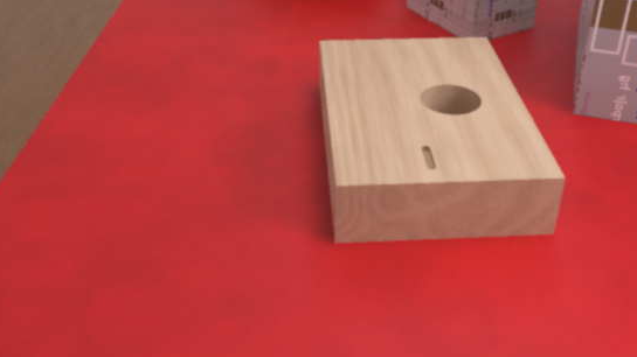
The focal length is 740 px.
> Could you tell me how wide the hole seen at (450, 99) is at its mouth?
3.2 centimetres
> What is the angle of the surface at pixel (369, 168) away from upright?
90°
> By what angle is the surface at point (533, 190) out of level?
90°
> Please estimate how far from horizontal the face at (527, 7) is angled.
90°
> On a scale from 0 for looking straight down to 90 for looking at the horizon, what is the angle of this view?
54°
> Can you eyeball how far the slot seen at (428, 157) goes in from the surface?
0.3 centimetres
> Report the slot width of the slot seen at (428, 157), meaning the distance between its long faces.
0.4 centimetres
